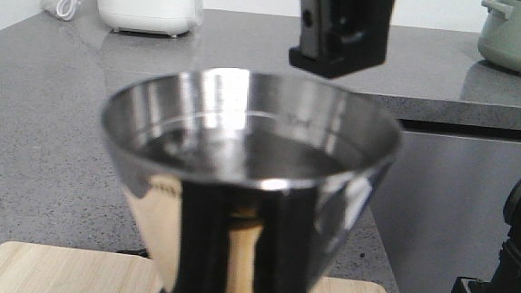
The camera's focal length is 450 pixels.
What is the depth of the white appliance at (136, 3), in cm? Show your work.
Physical size ≈ 21.2 cm
Opposite edges: (98, 3), (201, 3)
Size in pixels = 201 - 98 = 103 px
Distance from the camera = focal length * physical size / size in pixels = 450 * 21.2 / 103 = 92.6 cm
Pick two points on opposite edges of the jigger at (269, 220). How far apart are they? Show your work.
Physical size ≈ 3.6 cm
Opposite edges: (153, 258), (373, 188)
Size in pixels = sqrt((373 - 153)^2 + (258 - 188)^2) = 231 px
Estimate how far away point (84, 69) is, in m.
0.730
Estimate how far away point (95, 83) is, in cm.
68.3
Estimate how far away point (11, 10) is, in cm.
91.8
